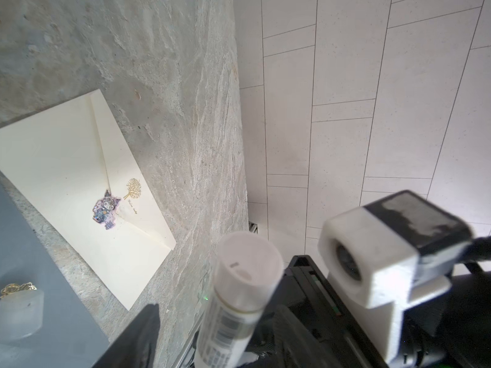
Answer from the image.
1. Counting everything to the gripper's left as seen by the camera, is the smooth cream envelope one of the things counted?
Yes
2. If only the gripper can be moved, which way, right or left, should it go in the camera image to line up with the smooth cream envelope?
Left
